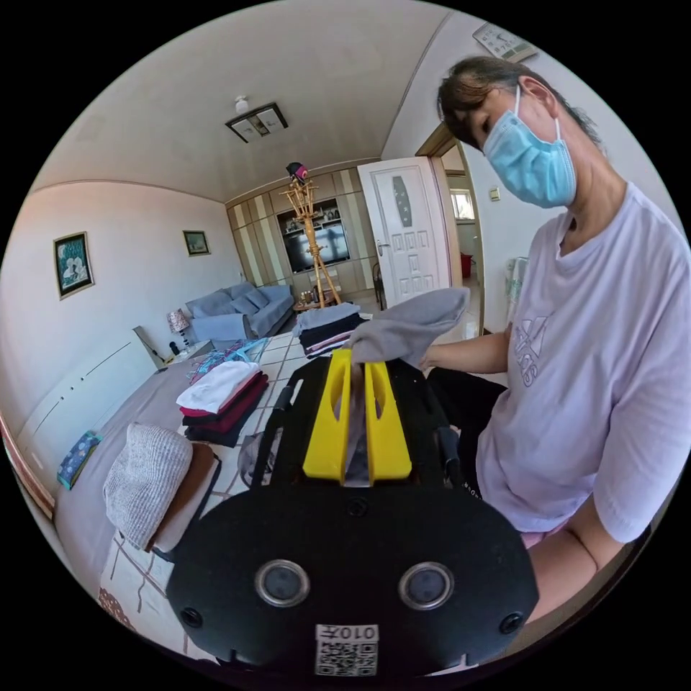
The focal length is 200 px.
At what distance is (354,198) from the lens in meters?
3.809

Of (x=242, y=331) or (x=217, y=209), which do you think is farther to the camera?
(x=217, y=209)

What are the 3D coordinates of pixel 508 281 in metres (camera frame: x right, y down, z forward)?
(1.281, -0.561, 1.264)

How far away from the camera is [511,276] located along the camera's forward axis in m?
1.208

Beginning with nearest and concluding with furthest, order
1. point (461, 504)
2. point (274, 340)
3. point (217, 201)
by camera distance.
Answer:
point (461, 504) < point (274, 340) < point (217, 201)

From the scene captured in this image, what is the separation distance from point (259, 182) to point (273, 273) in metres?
2.277

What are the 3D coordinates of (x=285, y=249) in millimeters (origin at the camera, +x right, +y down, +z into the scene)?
(-1525, -2438, 4330)

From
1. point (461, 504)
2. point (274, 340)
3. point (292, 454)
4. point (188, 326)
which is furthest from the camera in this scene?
point (188, 326)

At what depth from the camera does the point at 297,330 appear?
110.0 cm

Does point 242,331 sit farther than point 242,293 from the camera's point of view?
No

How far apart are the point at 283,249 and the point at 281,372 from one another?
14.058 ft

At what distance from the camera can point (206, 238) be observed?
3125 millimetres

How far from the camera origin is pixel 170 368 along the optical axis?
1.697m

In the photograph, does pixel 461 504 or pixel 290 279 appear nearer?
pixel 461 504

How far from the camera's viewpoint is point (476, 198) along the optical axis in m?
1.392

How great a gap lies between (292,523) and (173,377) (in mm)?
2158

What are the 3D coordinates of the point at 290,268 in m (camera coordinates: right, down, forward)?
(-1.429, -2.027, 4.549)

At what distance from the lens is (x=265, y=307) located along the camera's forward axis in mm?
3798

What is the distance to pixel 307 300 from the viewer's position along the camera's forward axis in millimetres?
3502

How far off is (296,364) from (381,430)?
1.097m

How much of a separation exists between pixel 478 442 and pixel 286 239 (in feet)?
16.796

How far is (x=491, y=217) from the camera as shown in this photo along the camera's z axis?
131.5 cm

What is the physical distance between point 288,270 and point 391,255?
111.05 inches
